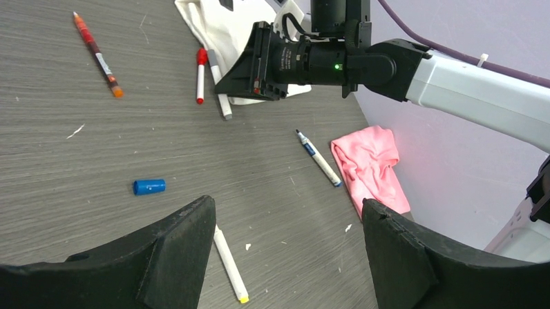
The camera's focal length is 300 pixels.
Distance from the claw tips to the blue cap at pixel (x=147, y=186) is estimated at 0.242 meters.
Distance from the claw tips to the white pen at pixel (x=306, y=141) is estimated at 0.428 meters.
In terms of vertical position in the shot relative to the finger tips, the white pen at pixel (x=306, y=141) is further up.
